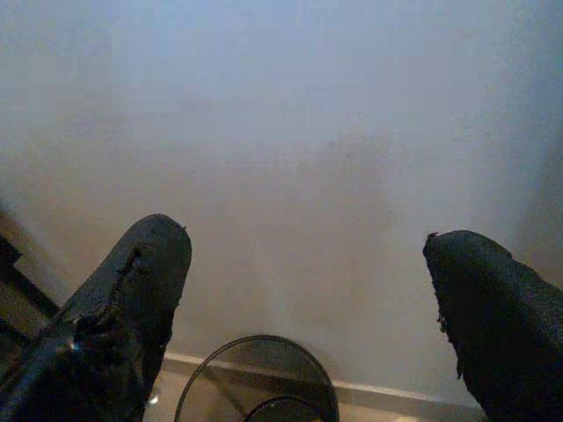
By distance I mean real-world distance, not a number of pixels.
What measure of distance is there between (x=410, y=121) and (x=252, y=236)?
0.237m

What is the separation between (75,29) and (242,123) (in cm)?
15.4

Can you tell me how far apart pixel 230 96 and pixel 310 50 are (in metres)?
0.080

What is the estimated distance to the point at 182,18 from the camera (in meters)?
0.268

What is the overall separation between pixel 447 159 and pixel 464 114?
44 mm

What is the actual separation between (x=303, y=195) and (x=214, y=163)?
100mm

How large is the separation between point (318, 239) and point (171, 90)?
0.749 feet

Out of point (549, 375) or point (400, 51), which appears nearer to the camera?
point (549, 375)

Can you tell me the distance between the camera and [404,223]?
374mm

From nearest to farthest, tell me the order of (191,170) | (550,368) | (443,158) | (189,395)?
(550,368) → (443,158) → (191,170) → (189,395)

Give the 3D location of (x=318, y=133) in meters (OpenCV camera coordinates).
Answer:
(0.032, -0.066, 0.321)

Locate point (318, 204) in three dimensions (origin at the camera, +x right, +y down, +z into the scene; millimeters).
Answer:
(38, -2, 385)

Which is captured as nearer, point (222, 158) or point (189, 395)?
point (222, 158)

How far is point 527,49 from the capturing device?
0.784 ft

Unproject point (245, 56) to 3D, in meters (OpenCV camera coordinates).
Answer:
(-0.029, -0.118, 0.280)

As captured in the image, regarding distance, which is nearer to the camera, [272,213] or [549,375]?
[549,375]

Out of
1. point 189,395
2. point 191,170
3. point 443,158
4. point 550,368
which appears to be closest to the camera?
point 550,368

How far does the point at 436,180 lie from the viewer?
0.328 meters

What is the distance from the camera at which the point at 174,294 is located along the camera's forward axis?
86 mm

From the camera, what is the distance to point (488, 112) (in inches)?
10.80

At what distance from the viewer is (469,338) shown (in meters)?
0.084

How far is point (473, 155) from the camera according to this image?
30.1cm

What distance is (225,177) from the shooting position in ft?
1.264
